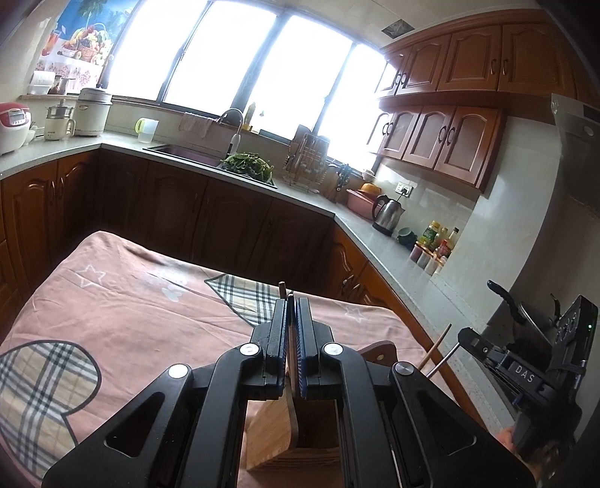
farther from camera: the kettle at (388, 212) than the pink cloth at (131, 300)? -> yes
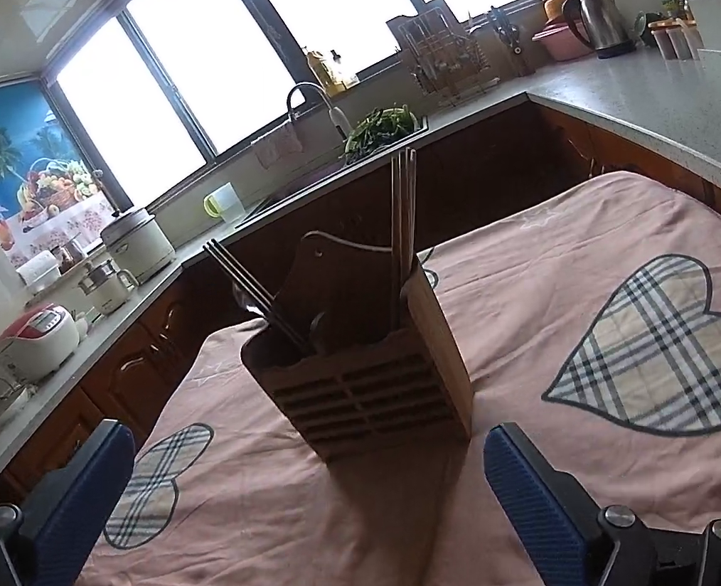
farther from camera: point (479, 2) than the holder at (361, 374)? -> yes
